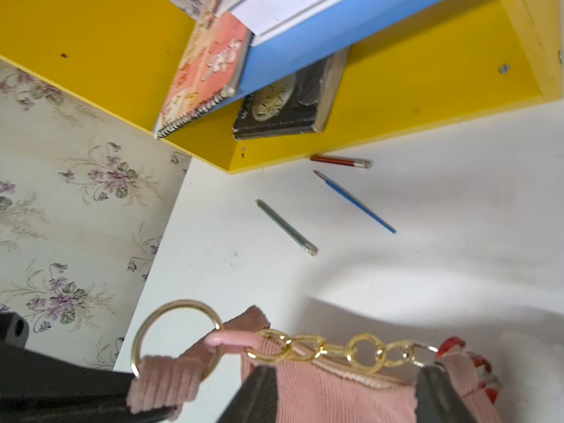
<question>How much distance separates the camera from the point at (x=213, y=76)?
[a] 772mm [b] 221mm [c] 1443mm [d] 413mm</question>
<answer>d</answer>
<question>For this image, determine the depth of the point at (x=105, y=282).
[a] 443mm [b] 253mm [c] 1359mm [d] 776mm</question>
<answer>d</answer>
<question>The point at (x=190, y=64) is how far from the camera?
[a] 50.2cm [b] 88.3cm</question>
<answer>a</answer>
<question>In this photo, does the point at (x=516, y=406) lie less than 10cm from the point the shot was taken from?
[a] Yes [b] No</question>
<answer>b</answer>
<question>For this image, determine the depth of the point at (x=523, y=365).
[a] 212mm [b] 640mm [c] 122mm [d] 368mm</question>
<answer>a</answer>
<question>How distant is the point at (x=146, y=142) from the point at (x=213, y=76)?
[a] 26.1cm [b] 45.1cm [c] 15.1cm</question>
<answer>b</answer>
